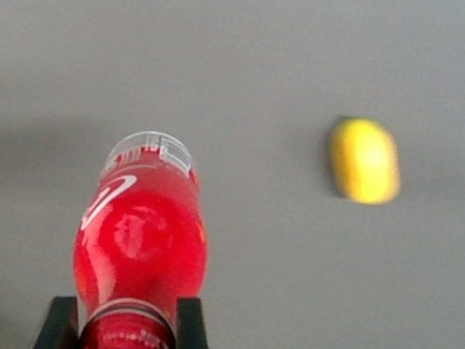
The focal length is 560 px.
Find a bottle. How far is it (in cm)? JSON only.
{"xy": [141, 252], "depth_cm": 17.6}
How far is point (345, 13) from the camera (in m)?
0.525
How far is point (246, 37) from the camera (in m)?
0.532
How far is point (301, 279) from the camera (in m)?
0.617
